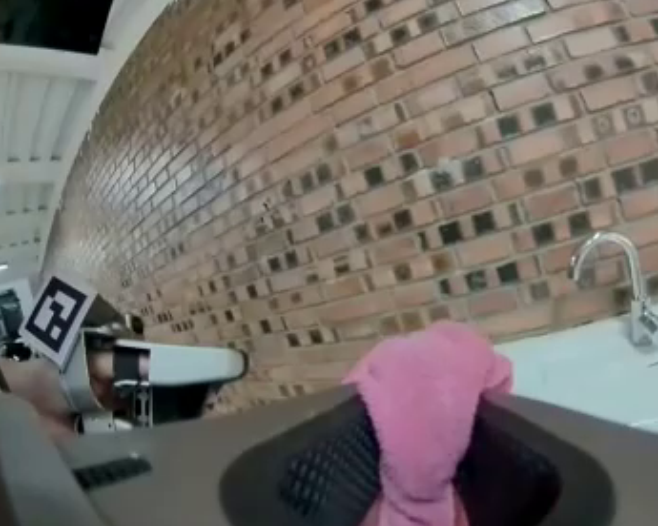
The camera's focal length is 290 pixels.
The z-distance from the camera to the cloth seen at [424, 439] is 8.0 centimeters.
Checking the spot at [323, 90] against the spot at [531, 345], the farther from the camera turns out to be the spot at [323, 90].
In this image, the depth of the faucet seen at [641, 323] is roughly 33.2 centimeters.
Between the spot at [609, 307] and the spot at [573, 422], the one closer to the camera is the spot at [573, 422].
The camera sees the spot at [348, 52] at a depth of 62.7 centimeters.
